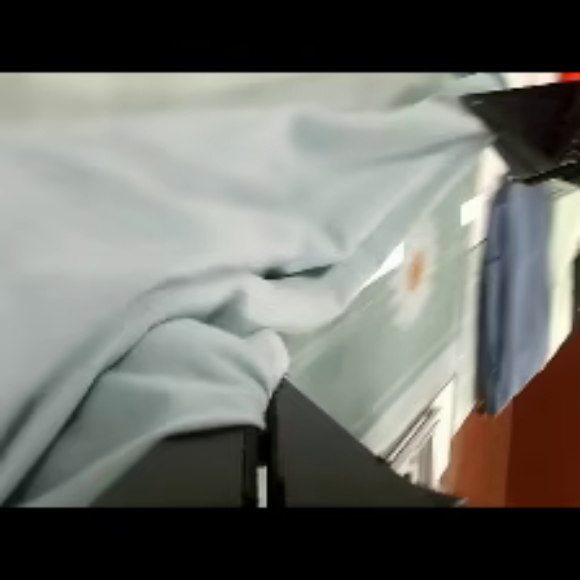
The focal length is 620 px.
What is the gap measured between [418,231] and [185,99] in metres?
0.380

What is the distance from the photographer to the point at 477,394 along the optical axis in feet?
3.154

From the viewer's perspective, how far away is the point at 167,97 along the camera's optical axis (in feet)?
0.973

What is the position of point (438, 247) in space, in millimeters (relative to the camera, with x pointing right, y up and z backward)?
(188, 59, -694)

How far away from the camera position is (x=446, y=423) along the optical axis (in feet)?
2.747

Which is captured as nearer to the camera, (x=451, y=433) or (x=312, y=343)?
(x=312, y=343)

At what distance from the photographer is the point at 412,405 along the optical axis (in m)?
0.720

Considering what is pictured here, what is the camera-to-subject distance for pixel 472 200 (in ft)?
2.471

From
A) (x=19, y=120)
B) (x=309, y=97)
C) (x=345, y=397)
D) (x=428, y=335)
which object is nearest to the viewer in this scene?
(x=19, y=120)

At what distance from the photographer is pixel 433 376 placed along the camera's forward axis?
30.28 inches

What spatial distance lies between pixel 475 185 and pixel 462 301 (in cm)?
15.1

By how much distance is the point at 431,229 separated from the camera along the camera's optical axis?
2.177 ft

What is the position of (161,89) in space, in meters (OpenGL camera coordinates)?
(-0.051, 0.099, -0.293)

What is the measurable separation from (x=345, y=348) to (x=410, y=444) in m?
0.237

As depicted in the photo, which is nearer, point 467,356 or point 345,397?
point 345,397

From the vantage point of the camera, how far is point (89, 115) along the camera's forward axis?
0.261 meters

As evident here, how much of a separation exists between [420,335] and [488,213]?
0.733 feet

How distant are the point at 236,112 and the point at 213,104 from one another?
0.019 meters

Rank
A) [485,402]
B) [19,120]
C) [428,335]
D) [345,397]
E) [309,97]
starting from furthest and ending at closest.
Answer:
[485,402], [428,335], [345,397], [309,97], [19,120]

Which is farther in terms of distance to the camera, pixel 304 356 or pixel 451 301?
pixel 451 301

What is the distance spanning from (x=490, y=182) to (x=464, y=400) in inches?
12.39

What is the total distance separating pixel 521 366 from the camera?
97.2 centimetres

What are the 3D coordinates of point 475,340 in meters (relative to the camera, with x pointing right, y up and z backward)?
(0.295, -0.058, -0.896)
